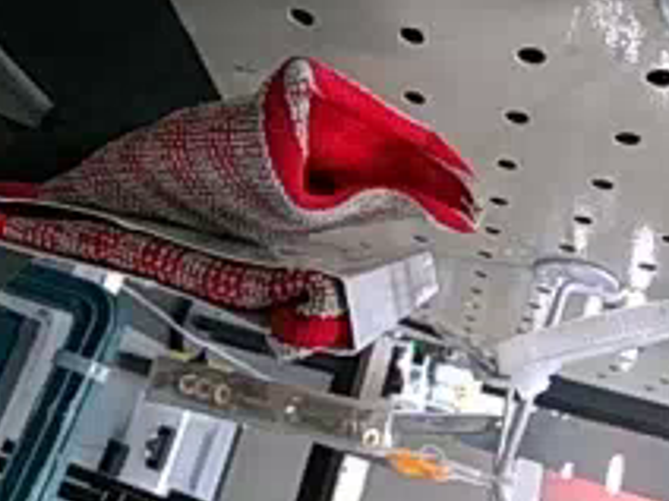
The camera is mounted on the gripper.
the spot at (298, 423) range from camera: 11 inches
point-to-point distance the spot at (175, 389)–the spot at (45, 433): 4 inches
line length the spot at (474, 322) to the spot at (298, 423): 7 inches
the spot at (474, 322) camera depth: 17 inches
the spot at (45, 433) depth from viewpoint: 8 inches
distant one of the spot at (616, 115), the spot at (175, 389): the spot at (175, 389)
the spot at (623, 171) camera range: 8 inches
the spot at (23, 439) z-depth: 8 inches
